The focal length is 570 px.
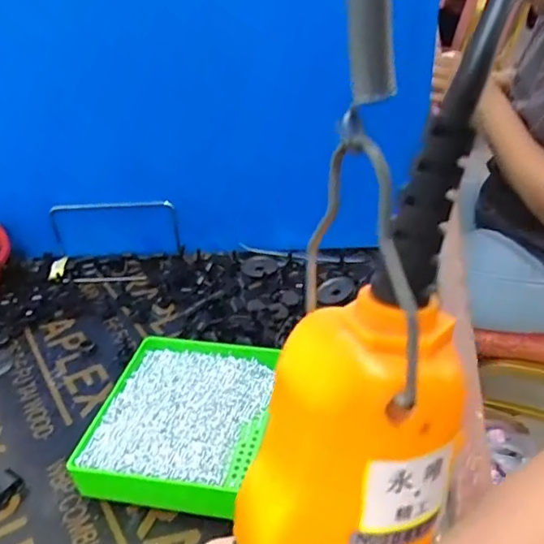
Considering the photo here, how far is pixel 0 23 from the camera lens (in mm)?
537

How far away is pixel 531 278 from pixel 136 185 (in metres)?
0.687

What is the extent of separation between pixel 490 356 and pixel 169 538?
77.4cm

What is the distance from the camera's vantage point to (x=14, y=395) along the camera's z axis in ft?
1.693

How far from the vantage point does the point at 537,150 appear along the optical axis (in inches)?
34.44

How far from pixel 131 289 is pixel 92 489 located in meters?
0.287

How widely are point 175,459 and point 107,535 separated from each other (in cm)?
6.7

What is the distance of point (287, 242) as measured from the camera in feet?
2.189

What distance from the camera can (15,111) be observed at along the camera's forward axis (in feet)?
1.992

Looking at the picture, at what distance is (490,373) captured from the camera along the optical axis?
1.006 metres

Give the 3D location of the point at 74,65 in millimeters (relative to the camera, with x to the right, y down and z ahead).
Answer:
(-190, -199, 547)

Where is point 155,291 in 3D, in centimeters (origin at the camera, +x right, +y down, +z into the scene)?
(-13.1, 2.2, 63.9)

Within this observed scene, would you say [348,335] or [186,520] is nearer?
[348,335]

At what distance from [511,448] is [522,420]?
8.2 centimetres

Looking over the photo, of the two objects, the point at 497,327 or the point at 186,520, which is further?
the point at 497,327

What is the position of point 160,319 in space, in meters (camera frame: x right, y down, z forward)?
(-0.118, 0.050, 0.603)

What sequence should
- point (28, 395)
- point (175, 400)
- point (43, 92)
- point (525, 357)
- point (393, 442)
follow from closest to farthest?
1. point (393, 442)
2. point (175, 400)
3. point (28, 395)
4. point (43, 92)
5. point (525, 357)

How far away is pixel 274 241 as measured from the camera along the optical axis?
666 millimetres

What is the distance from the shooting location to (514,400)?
40.45 inches

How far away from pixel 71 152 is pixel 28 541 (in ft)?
1.314

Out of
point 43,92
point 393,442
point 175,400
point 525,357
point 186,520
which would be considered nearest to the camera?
point 393,442

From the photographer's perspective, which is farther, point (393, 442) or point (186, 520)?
point (186, 520)

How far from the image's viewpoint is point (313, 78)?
0.408 metres
